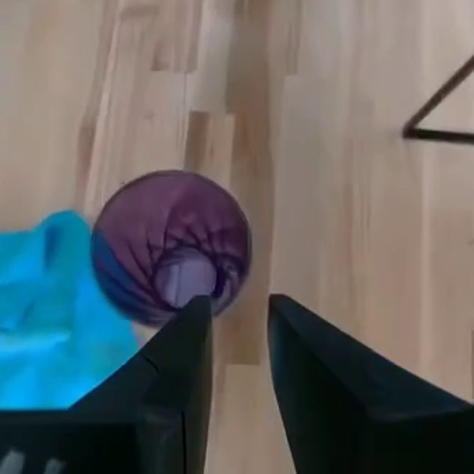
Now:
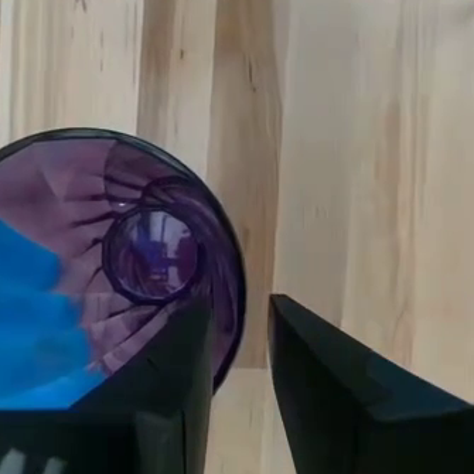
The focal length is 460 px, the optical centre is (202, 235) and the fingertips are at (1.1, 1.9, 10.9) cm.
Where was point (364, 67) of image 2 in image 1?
[327, 164]
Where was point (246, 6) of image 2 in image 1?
[253, 124]
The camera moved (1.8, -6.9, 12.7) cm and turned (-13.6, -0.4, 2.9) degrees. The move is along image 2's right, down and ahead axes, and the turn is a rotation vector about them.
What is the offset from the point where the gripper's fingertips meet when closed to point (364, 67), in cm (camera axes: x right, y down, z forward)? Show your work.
Same point in image 1: (327, 164)
Lens distortion: small
Corrected for the turn = (327, 164) rotated by (13.6, 0.4, -2.9) degrees = (333, 38)
Disparity in x = 333 - 364 = -31 px
Pixels from centre = 333 - 202 = 131 px
Depth = (focal length * move right - pixels from centre * move ahead) / disparity = (460 * 1.8 - 131 * 12.7) / (-31) = (828 - 1663.7) / (-31) = -835.7 / (-31) = 27.0 cm
Right of the camera = (x - centre x) * depth / focal length = (364 - 202) * 27.0 / 460 = 9.5 cm
Down from the camera = (y - centre y) * depth / focal length = (67 - 235) * 27.0 / 460 = -9.9 cm
From the fingertips = (right, down, depth) - fingertips = (9.5, -9.9, 27.0) - (1.1, 1.9, 10.9) = (8.4, -11.8, 16.1) cm
Is that point where the fingertips would close? no
